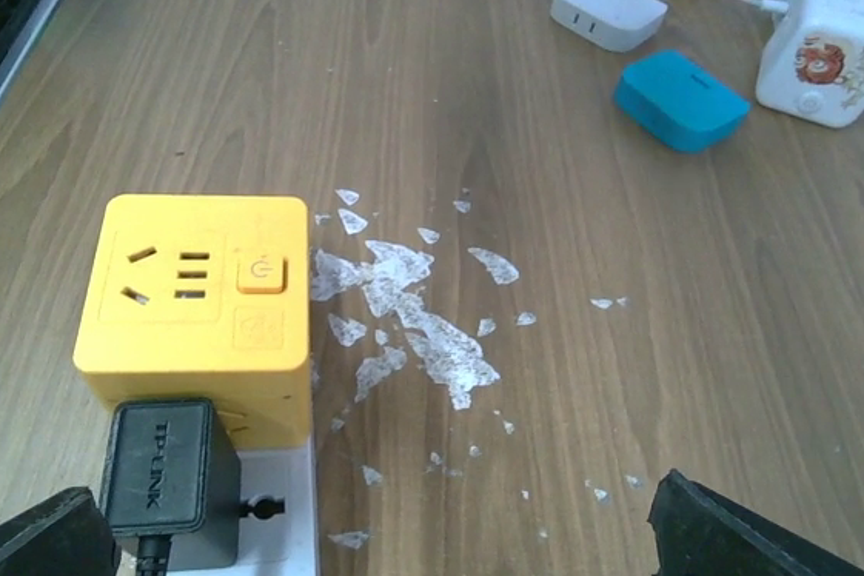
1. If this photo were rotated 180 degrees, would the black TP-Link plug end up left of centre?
No
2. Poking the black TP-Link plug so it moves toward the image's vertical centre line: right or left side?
Left
